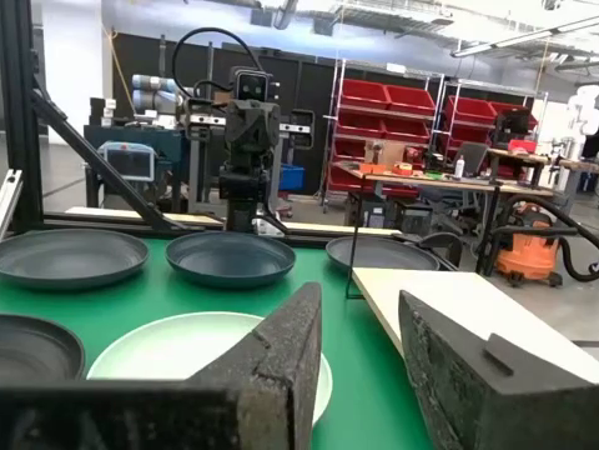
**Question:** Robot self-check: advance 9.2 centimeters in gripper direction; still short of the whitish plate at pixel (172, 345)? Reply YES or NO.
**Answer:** YES

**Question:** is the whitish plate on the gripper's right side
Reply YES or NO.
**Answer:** NO

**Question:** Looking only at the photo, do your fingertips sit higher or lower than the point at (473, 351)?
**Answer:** higher

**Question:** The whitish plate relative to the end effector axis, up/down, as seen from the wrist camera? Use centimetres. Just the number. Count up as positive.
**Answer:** -18.1

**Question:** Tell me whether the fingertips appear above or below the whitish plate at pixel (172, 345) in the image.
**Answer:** above

